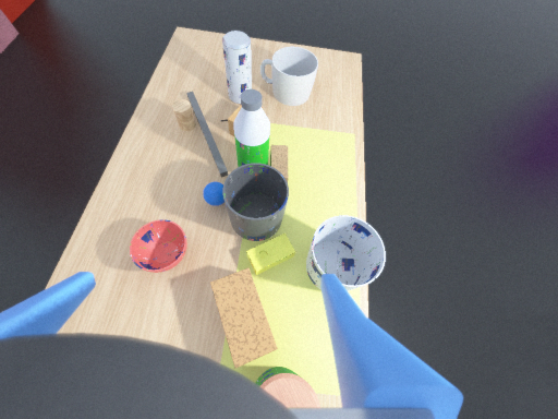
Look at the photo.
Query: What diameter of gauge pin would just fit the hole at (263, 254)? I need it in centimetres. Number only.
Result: 1.4
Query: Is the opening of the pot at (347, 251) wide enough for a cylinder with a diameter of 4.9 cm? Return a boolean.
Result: true
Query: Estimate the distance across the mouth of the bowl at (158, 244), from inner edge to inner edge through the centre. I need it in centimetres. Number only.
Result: 7.8
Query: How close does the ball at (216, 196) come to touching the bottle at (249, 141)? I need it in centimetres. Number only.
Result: 4.4
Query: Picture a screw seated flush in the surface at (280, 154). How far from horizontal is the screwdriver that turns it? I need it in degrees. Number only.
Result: 90
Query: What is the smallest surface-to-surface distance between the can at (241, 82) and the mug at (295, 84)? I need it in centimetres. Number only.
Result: 3.1
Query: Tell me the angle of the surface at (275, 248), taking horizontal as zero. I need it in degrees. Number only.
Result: 0
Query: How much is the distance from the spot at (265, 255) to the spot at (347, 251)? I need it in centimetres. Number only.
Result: 14.3
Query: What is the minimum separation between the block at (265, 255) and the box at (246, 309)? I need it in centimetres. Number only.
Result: 1.0
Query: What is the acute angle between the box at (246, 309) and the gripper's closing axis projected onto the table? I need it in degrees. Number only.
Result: 68
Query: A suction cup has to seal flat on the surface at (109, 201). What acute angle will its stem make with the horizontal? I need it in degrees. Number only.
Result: 90
